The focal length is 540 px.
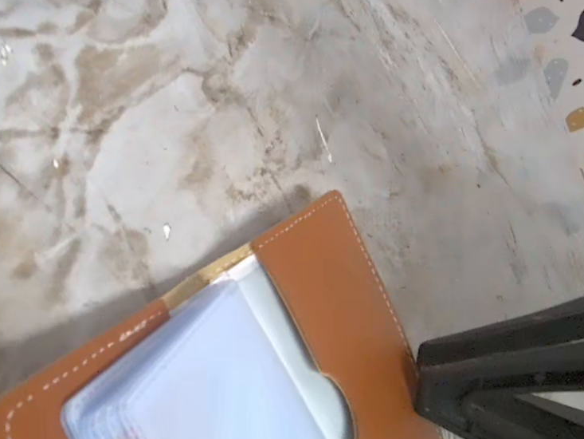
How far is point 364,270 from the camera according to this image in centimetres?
21.0

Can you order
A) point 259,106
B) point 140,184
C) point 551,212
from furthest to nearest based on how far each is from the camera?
point 551,212, point 259,106, point 140,184

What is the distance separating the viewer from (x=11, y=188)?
111 mm

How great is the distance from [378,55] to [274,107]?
0.12 meters

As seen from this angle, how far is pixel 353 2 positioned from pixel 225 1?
0.398 ft

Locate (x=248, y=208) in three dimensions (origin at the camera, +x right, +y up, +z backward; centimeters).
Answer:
(-1.5, 0.3, -18.4)

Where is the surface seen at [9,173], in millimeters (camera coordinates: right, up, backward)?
(-62, 11, -112)

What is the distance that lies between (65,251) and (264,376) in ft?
0.18

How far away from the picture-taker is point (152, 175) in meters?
0.15

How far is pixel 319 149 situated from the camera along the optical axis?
23.9 centimetres

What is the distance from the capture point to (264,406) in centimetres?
13.0

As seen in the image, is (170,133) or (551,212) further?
(551,212)

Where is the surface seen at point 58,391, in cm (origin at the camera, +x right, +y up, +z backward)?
(-4.1, -2.9, -8.9)

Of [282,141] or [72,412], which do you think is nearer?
[72,412]

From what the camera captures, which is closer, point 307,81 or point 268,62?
point 268,62

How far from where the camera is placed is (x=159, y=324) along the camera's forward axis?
119mm

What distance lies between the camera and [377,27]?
342mm

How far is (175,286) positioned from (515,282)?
0.29 meters

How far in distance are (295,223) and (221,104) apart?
0.150 feet

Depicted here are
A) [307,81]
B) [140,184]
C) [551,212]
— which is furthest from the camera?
[551,212]

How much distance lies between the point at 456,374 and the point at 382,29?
8.15 inches

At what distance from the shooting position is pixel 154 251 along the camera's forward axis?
0.463 ft

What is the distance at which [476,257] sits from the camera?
0.34m
